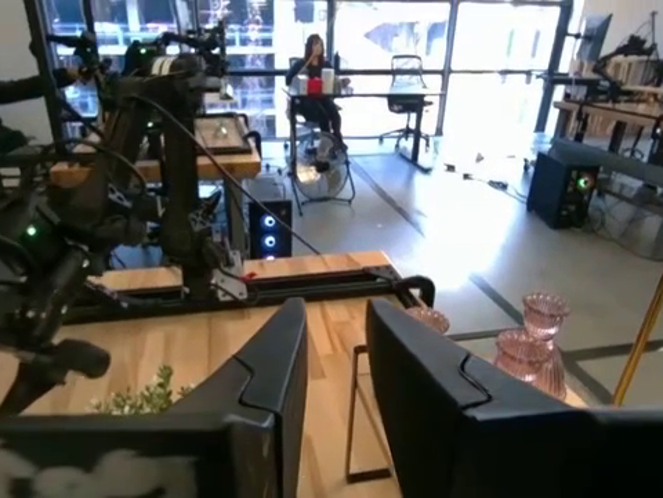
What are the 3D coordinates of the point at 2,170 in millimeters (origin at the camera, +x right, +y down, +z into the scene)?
(-1273, -301, 1627)

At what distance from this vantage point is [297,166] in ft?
11.916

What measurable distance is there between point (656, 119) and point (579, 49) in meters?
1.311

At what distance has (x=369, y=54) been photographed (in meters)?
4.762

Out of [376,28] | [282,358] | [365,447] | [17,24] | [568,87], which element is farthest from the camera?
[376,28]

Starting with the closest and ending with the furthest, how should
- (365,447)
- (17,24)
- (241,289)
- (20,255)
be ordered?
(20,255), (365,447), (241,289), (17,24)

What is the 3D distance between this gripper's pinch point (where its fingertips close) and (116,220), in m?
0.505

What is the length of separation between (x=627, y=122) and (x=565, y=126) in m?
0.646

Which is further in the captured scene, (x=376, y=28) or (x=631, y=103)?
(x=376, y=28)

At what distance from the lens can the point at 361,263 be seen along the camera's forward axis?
0.956 meters

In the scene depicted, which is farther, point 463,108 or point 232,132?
point 463,108

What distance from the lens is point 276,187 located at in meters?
2.579

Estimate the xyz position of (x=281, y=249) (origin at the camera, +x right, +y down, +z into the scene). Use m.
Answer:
(-0.279, 0.003, 2.424)

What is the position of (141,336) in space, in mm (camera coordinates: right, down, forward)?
(-310, 143, 708)

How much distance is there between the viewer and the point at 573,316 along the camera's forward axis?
7.640ft

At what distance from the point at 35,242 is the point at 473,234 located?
10.070ft

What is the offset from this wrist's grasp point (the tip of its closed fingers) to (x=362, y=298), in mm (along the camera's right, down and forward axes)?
(53, 74, 737)

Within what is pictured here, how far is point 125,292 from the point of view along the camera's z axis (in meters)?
0.800

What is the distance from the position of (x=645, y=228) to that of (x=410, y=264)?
63.02 inches

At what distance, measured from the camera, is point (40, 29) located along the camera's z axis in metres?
1.514

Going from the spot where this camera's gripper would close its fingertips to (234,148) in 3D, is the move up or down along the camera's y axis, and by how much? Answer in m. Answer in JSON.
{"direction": "up", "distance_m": 0.433}

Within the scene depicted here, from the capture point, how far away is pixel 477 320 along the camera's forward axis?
7.448 ft

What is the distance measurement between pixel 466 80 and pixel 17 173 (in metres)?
4.589

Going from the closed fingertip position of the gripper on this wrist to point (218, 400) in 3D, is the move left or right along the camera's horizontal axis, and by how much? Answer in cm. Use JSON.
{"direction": "left", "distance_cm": 1.9}

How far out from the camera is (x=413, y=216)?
11.445 feet

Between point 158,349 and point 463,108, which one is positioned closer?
point 158,349

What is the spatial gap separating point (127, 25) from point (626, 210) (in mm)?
4091
